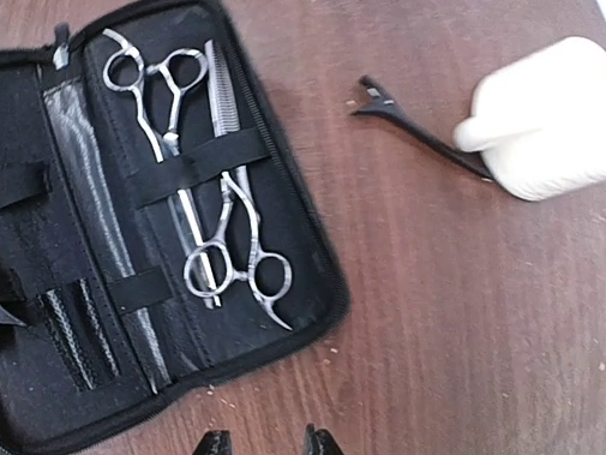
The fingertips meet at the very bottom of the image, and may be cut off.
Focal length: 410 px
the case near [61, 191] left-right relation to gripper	Left
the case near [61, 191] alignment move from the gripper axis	Left by 10.8 cm; up by 2.6 cm
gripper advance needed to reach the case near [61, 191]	12.7 cm
